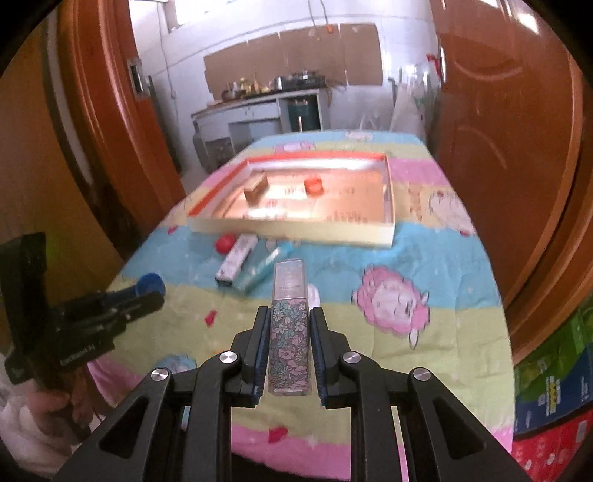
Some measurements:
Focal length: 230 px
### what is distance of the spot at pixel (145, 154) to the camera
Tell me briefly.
That's 0.340 m.

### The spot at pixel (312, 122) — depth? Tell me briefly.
1.655 m from the camera.

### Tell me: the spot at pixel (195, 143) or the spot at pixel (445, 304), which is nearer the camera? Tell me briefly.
The spot at pixel (445, 304) is the nearer one.

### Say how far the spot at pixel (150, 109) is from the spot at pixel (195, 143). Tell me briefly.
It's about 2.223 m.

